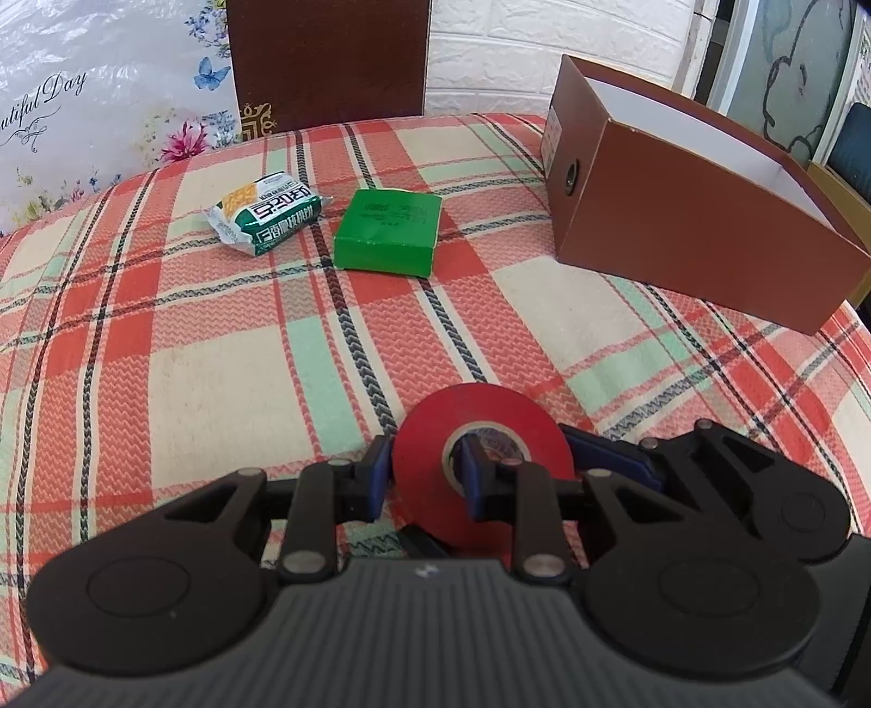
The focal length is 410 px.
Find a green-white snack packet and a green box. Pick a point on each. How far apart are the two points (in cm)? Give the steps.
Green-white snack packet: at (267, 213), depth ≈ 21.8 cm
Green box: at (390, 229), depth ≈ 21.8 cm
Gap across the image ≈ 7.5 cm
Depth gap = 21.8 − 21.8 = 0.0 cm
Distance = √(gap across the image² + depth gap²) = √(7.5² + 0.0²) = 7.5 cm
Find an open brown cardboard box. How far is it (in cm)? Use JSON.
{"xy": [697, 218], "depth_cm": 18.7}
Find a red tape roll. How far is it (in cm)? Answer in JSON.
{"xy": [479, 403], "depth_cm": 14.6}
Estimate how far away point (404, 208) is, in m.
0.232
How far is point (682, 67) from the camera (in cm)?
44.0
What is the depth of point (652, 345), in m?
0.203
